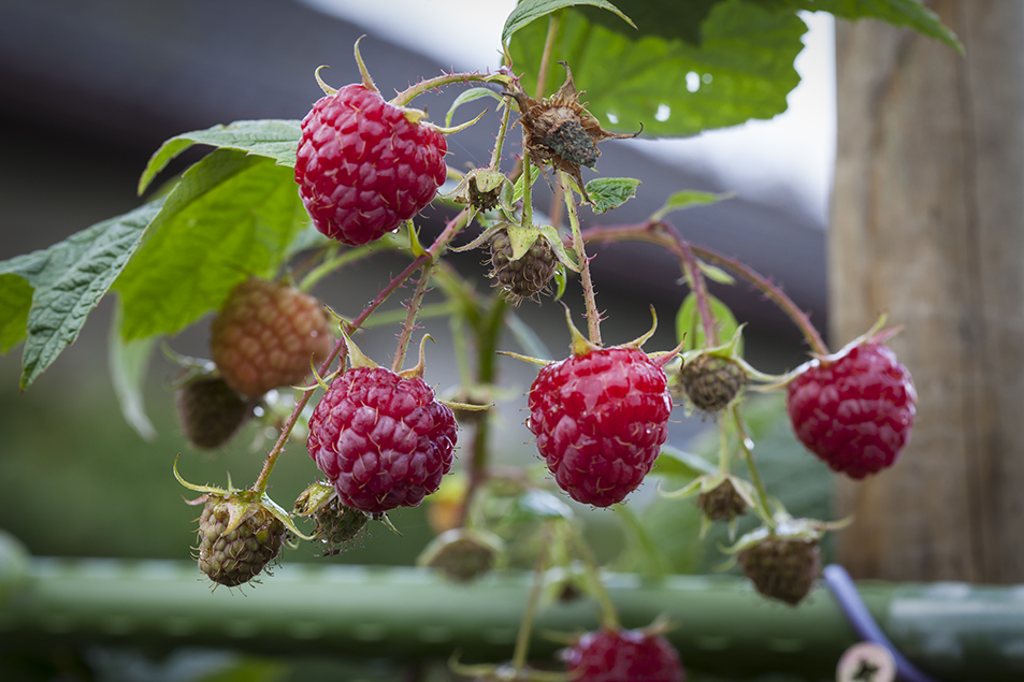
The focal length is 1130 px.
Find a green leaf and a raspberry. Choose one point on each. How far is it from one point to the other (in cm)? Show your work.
Green leaf: pixel (211, 242), depth ≈ 18.0 cm
Raspberry: pixel (364, 165), depth ≈ 12.6 cm
Difference in the image plane ≈ 3.2 cm
Depth difference = 18.0 - 12.6 = 5.4 cm
Straight-line distance = √(difference in the image plane² + depth difference²) = √(3.2² + 5.4²) = 6.3 cm
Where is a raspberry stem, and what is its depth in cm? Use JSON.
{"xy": [712, 257], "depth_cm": 16.8}
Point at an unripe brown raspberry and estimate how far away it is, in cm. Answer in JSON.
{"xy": [269, 336], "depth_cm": 17.1}
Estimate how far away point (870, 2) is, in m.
0.167
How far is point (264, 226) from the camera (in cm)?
18.1
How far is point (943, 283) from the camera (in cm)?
23.8
